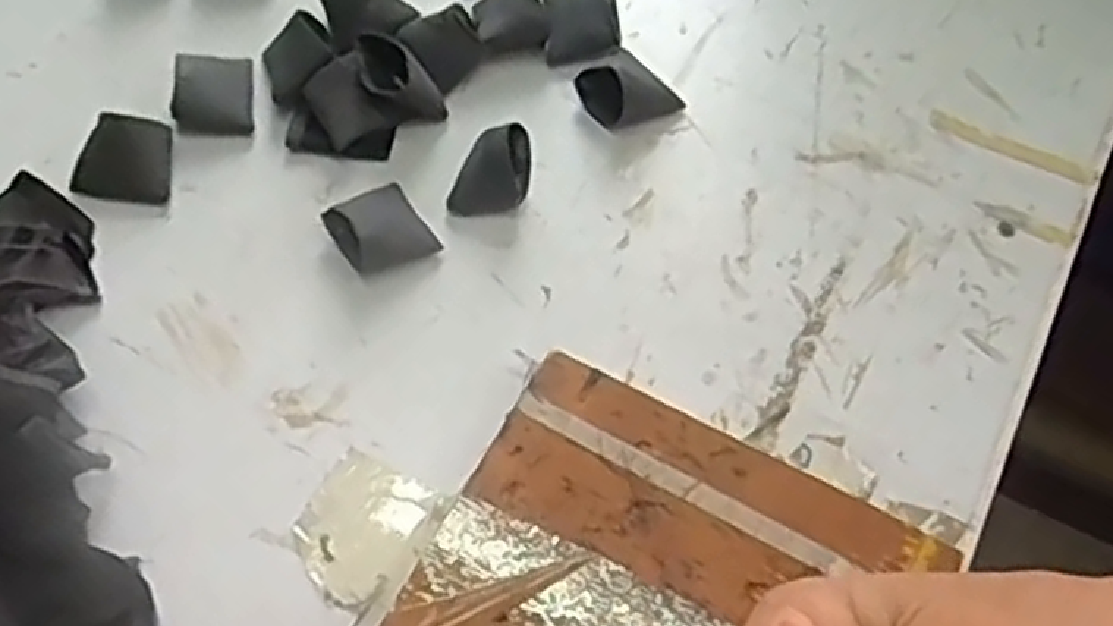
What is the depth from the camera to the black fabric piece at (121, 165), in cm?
47.0
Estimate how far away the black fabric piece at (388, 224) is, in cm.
44.9
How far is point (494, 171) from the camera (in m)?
0.457
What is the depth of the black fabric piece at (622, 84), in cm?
49.3
